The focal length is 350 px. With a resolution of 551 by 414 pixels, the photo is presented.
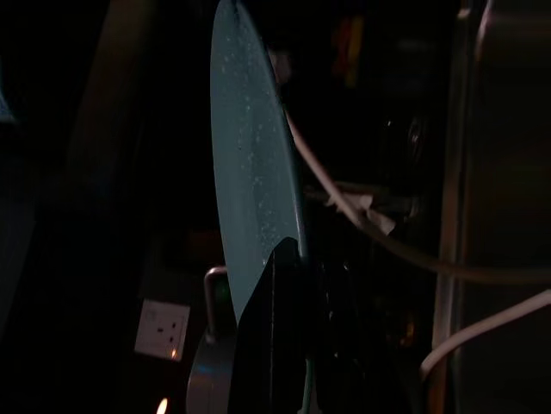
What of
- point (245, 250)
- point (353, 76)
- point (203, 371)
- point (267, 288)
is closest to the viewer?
point (267, 288)

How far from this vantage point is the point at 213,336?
38.2cm

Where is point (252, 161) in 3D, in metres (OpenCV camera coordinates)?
(-0.013, -0.022, 0.180)

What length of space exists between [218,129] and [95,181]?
398 millimetres

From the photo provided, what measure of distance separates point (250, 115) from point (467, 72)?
1.215ft

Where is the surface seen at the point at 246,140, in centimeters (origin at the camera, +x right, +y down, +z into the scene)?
(-1.7, -3.4, 18.4)

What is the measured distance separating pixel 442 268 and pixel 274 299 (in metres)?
0.23

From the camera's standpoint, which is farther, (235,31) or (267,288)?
(235,31)

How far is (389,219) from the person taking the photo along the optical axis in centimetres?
44.7

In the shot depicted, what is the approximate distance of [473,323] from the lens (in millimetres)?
348

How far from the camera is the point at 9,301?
1.937 feet

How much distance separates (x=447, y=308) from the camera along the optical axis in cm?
36.8

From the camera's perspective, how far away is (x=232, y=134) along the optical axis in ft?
0.67

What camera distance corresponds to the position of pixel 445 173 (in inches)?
16.27

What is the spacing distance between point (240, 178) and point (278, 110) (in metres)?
0.12

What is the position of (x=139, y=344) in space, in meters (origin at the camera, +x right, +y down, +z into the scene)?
(-0.221, 0.222, 0.554)

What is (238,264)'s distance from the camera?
22.7 centimetres

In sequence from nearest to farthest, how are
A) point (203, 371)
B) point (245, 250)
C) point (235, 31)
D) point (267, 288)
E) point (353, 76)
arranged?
point (267, 288) < point (235, 31) < point (245, 250) < point (203, 371) < point (353, 76)

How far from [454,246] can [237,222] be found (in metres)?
0.28

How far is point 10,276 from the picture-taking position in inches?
23.32

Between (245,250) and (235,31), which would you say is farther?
(245,250)

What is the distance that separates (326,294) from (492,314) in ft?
1.14

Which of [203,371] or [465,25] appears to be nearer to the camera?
[203,371]
